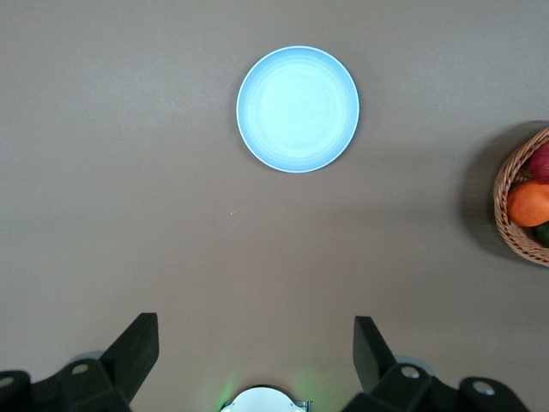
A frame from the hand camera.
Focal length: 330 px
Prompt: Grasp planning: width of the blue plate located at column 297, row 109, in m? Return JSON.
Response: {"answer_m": 0.200}

